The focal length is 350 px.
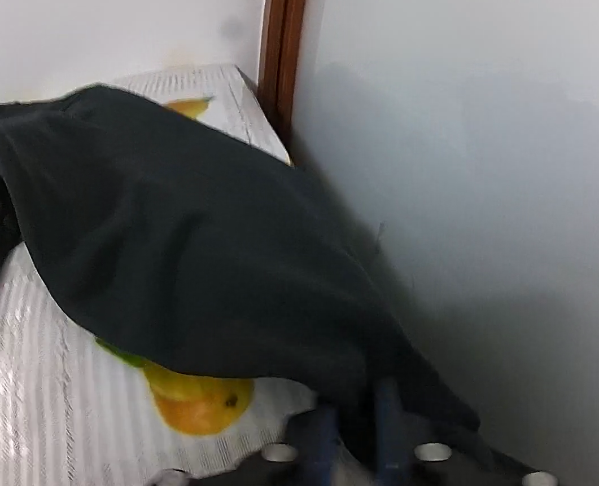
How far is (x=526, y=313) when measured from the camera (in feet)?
0.522

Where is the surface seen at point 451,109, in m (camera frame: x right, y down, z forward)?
(0.094, -0.090, 0.199)

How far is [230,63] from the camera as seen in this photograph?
458 millimetres

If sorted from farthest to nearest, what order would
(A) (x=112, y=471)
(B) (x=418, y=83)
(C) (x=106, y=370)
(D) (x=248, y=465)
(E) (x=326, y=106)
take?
(E) (x=326, y=106)
(B) (x=418, y=83)
(C) (x=106, y=370)
(A) (x=112, y=471)
(D) (x=248, y=465)

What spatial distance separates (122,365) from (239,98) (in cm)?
29.3

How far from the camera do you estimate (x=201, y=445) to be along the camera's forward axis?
0.106 m

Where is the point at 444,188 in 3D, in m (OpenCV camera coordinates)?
(0.097, -0.040, 0.221)

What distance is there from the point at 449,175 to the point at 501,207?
0.049m

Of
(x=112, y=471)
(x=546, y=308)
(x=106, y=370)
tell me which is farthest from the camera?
(x=546, y=308)

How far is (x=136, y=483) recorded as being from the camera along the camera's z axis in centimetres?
9.3

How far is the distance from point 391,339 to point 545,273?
10.2 centimetres

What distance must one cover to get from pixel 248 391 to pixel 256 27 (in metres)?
0.483

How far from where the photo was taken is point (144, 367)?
12.7cm

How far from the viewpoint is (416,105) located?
23.4 centimetres

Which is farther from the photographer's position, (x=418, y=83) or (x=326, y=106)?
(x=326, y=106)

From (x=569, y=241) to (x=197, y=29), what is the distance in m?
0.492

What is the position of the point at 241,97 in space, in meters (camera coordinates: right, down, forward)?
(-0.065, -0.154, 0.342)

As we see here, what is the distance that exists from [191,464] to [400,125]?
260mm

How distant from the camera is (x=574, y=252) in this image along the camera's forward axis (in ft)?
0.425

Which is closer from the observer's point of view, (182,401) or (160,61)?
(182,401)

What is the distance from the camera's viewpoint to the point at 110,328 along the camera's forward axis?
0.131 meters

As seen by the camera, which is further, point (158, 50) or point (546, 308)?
point (158, 50)

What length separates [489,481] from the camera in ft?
0.176
